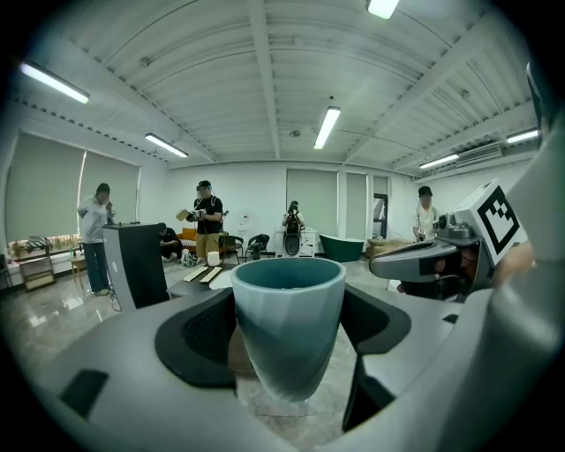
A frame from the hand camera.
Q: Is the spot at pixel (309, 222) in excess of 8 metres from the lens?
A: no
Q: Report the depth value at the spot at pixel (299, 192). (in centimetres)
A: 364.4 centimetres
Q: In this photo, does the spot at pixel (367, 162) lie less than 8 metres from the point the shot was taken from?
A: yes
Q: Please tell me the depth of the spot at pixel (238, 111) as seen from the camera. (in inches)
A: 68.3 inches
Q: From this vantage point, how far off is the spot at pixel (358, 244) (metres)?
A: 3.047 metres
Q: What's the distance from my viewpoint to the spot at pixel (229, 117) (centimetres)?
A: 186.4 centimetres
